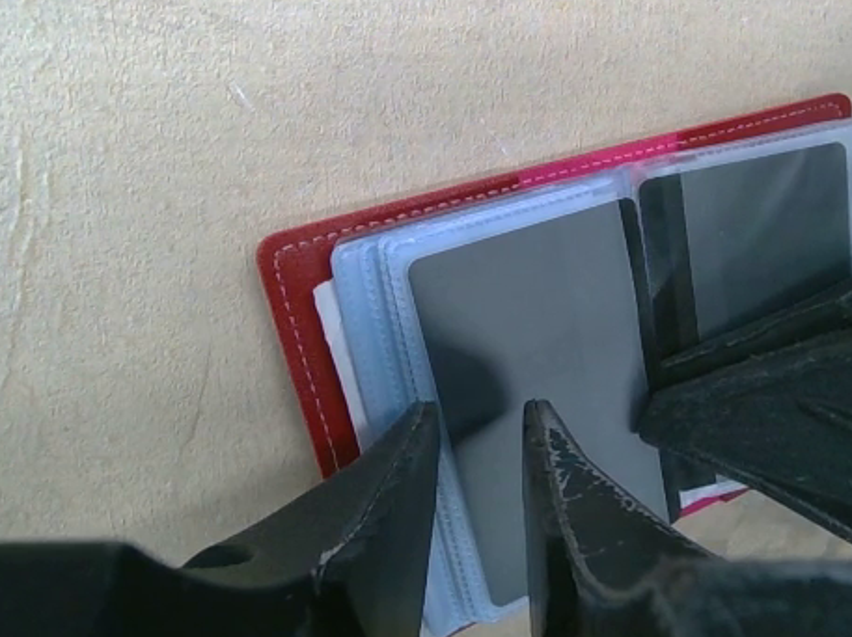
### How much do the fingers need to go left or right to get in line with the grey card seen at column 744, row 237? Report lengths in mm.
right by 64

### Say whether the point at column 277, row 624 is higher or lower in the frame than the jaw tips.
lower

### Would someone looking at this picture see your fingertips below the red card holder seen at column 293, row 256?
yes

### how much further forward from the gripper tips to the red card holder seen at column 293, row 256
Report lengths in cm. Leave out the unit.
1.9

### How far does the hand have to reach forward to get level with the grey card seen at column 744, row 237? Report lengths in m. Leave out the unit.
0.049

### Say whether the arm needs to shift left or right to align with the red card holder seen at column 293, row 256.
left

